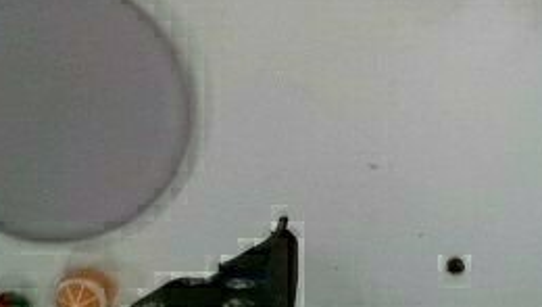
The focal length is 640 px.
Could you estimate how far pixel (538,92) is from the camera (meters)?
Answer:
0.58 meters
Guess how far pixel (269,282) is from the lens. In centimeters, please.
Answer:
12 centimeters
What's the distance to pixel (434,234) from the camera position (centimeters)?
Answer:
59 centimeters
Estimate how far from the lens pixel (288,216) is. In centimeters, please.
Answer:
61 centimeters
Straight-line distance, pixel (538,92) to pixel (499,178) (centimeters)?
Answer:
9 centimeters
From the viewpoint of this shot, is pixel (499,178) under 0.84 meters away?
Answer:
yes
